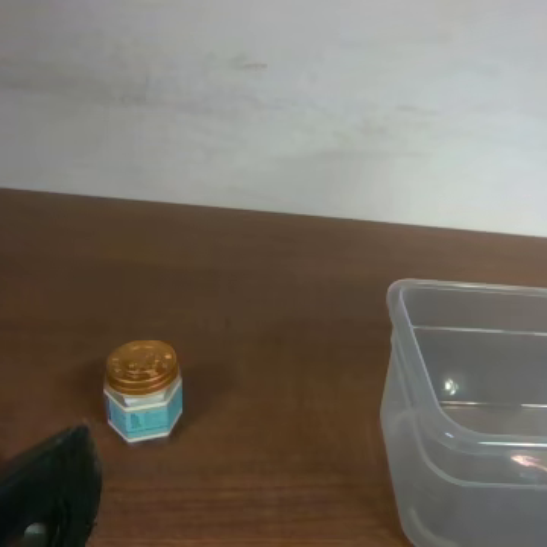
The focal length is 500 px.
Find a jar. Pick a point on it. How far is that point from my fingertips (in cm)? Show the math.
Where the fingertips would meet: at (337, 449), depth ≈ 9.5 cm
Jar: at (143, 379), depth ≈ 27.6 cm
Ahead = object depth − fingertip depth = 27.6 − 9.5 = 18.1 cm
Right of the fingertips ≈ -11.0 cm
Down from the fingertips ≈ 2.5 cm
Distance = √(ahead² + right² + down²) = √(18.1² + (-11.0)² + 2.5²) = 21.3 cm
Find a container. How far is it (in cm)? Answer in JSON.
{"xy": [520, 362], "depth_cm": 35.0}
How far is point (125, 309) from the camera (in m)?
0.410
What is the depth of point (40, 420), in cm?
29.9
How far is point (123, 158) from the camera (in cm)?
57.7
